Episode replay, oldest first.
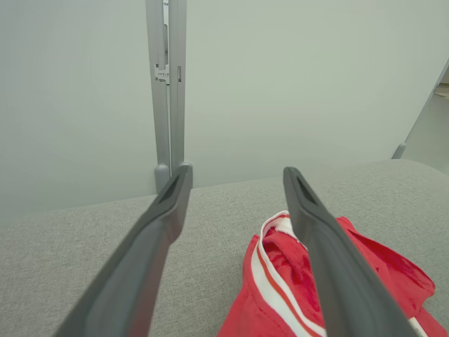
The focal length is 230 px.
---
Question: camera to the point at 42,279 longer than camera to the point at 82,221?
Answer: No.

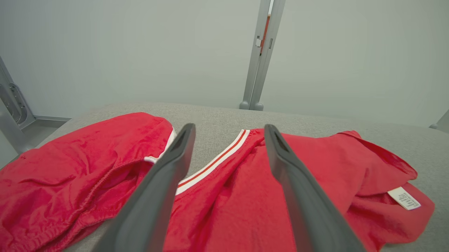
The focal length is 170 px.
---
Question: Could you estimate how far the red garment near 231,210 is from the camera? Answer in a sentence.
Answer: The red garment near 231,210 appears at a camera distance of 17.3cm.

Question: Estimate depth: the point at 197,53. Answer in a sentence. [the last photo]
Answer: Relative to the camera, the point at 197,53 sits at a depth of 63.5cm.

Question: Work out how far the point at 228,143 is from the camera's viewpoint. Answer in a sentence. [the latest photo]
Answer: The z-distance from the camera to the point at 228,143 is 30.9cm.

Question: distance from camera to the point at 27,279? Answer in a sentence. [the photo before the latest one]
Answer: Along the camera's viewing axis, the point at 27,279 is 22.5cm out.

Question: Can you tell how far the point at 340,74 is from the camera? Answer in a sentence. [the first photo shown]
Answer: The point at 340,74 lies at roughly 66.5cm from the camera.

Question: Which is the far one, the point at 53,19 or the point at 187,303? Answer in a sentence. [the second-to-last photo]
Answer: Of the point at 53,19 and the point at 187,303, the one with the larger depth is the point at 53,19.

